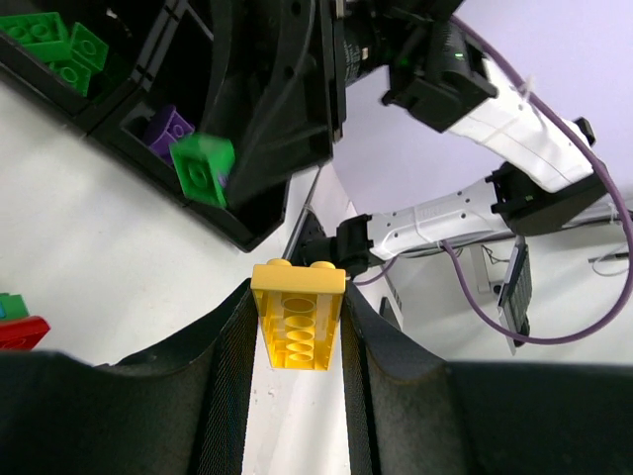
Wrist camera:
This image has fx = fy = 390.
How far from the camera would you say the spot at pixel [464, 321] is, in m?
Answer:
1.316
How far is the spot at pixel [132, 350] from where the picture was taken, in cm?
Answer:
37.0
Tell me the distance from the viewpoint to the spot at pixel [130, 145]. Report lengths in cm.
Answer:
36.5
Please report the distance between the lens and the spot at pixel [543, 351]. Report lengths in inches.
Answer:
50.9
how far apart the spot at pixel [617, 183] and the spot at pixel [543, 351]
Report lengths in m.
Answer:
0.751
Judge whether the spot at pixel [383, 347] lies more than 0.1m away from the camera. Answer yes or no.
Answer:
no
